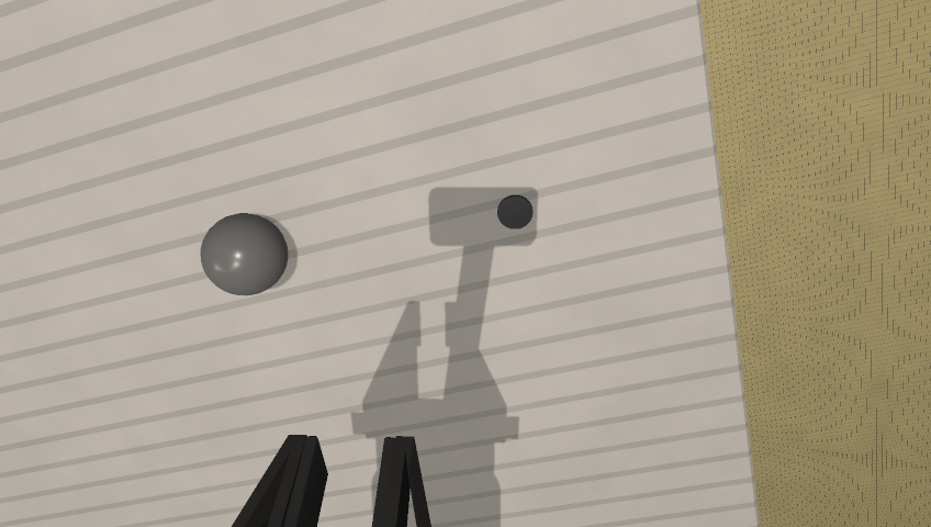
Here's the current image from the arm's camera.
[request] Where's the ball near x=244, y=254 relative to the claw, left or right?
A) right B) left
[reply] B) left
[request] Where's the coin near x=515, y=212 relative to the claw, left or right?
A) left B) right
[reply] B) right
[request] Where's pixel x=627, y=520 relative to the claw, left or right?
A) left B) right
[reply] B) right
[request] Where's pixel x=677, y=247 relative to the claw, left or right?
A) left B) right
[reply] B) right
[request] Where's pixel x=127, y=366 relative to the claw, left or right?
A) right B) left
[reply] B) left
